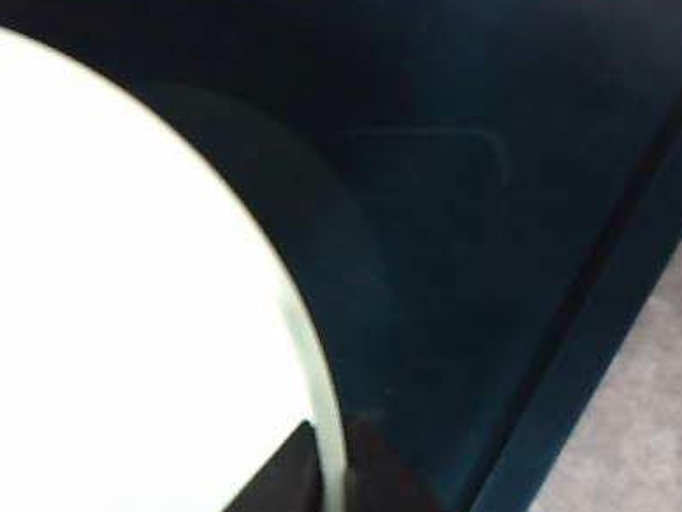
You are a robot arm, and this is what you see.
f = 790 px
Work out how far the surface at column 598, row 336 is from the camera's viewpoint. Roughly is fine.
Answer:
15 centimeters, roughly.
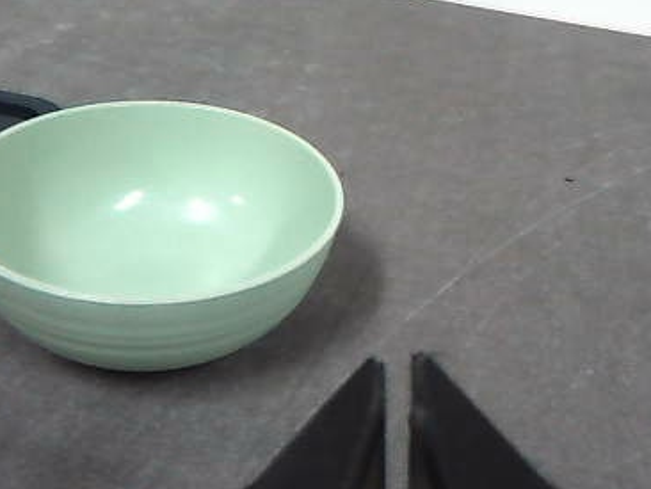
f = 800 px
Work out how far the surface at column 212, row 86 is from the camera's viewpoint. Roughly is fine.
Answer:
50 centimeters, roughly.
